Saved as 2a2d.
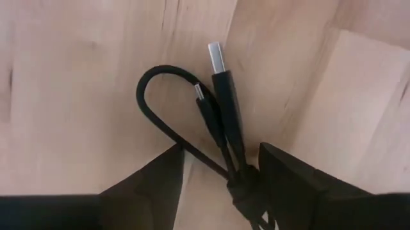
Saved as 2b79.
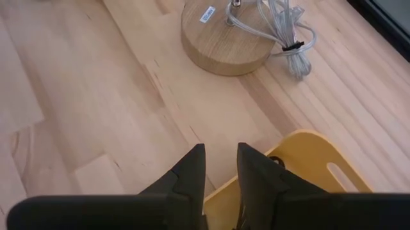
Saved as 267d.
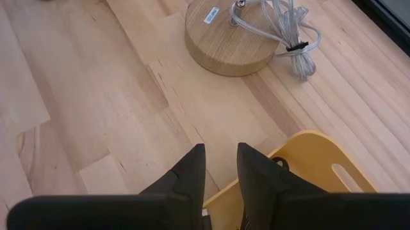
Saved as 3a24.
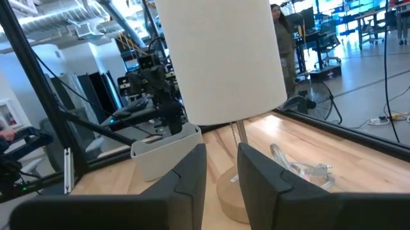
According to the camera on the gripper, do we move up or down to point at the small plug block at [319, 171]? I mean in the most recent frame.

down

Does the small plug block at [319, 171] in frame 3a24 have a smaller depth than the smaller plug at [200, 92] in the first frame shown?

nope

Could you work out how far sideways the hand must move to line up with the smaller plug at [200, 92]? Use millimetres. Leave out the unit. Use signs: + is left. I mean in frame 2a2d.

12

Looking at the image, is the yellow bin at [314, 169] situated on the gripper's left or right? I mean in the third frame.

right

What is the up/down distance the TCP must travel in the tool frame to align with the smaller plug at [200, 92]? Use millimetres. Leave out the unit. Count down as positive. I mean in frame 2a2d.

-32

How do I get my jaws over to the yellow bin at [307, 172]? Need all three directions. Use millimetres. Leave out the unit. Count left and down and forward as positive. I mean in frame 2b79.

(-112, 92, 109)

